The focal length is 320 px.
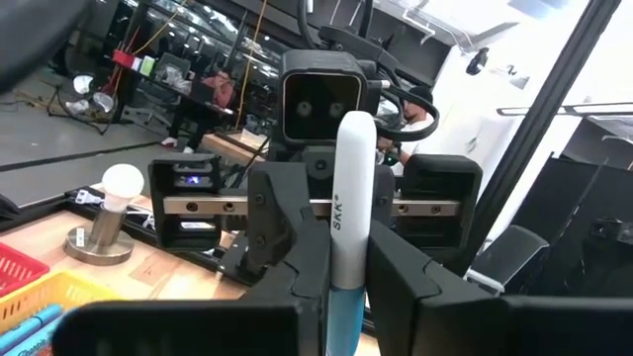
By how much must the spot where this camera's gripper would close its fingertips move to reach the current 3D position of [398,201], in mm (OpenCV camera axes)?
(37, -7, 81)

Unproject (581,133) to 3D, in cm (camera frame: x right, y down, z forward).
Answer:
(299.4, -53.7, 361.2)

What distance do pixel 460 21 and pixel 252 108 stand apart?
8.888 feet

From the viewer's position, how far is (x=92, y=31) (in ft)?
12.623

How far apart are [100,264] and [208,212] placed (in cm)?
42.9

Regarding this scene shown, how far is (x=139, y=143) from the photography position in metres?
3.941

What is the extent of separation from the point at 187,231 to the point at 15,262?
32.9 cm

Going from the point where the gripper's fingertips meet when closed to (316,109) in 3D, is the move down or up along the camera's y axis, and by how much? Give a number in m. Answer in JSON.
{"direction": "up", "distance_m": 0.061}

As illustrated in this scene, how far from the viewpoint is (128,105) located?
4073 mm

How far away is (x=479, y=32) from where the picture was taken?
3.831 m

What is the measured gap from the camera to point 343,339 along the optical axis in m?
0.095

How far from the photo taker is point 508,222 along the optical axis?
114.03 inches

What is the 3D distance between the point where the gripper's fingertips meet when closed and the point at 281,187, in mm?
58

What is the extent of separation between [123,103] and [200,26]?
1348 millimetres

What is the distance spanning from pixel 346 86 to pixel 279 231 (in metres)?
0.089

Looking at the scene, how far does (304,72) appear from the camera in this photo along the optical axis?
0.173 meters

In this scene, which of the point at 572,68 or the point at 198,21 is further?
the point at 198,21

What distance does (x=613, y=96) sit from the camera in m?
2.898

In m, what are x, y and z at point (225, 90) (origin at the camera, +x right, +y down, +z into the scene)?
(-1.139, -1.102, 3.891)

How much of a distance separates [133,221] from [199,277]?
183 mm

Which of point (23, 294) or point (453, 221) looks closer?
point (453, 221)

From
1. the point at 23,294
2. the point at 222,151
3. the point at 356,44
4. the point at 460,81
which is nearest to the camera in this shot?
the point at 356,44

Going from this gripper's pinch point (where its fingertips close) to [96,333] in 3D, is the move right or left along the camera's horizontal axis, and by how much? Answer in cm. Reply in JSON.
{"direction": "left", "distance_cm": 3.5}

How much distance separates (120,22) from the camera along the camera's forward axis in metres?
3.850

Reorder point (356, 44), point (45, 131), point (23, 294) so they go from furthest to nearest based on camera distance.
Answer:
point (45, 131) > point (23, 294) > point (356, 44)

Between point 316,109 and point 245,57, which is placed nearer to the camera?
point 316,109

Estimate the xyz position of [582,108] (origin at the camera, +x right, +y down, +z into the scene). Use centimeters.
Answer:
(260.5, -72.0, 313.2)
